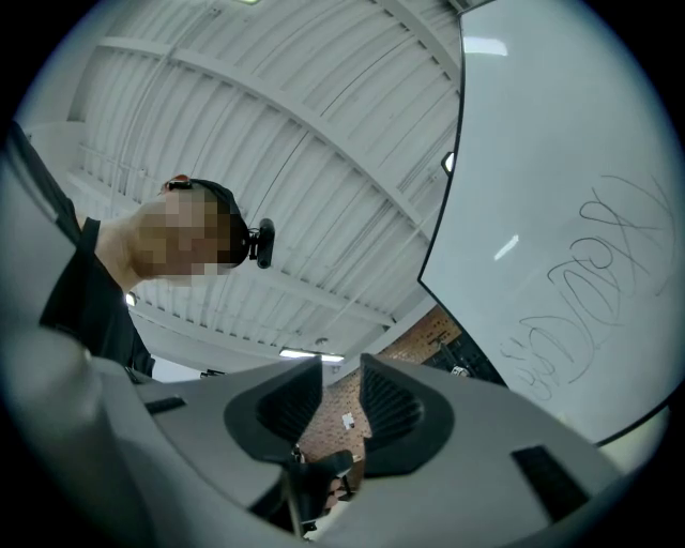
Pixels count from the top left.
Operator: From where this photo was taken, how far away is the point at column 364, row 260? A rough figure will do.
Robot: 7 feet
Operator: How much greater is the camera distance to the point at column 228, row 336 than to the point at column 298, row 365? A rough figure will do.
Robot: 8 feet
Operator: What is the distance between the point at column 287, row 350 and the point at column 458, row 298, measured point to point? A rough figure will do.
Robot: 8 feet
